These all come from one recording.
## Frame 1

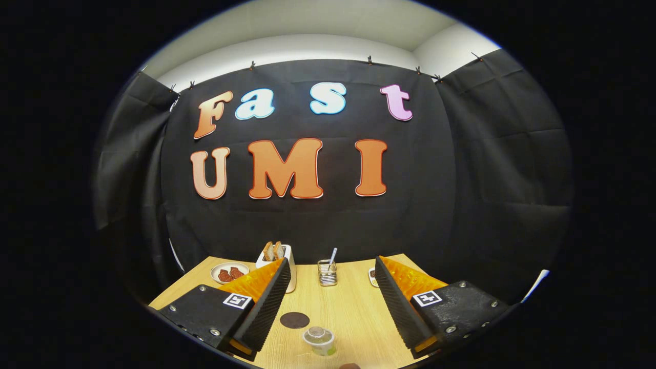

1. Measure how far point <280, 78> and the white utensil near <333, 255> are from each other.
103.3 cm
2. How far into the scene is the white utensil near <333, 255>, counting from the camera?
61.2 cm
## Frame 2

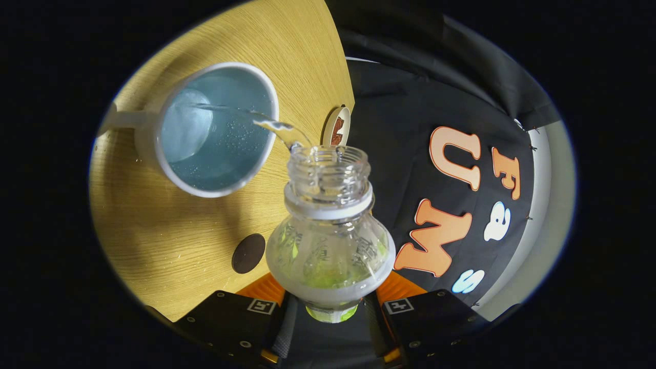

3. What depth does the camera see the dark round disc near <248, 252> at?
24.8 cm
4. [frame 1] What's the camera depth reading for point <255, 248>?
72.2 cm
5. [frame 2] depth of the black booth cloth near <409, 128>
63.5 cm
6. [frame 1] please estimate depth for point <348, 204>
72.2 cm
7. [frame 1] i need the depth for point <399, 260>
71.5 cm
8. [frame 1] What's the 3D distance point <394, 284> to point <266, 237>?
74.2 cm
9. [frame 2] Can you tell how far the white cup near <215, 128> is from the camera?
9.5 cm
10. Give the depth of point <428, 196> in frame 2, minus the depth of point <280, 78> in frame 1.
-10.6 cm
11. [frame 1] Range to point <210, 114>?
66.2 cm
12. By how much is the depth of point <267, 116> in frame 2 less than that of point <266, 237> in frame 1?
63.2 cm
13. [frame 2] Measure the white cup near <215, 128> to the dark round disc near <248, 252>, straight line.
23.9 cm
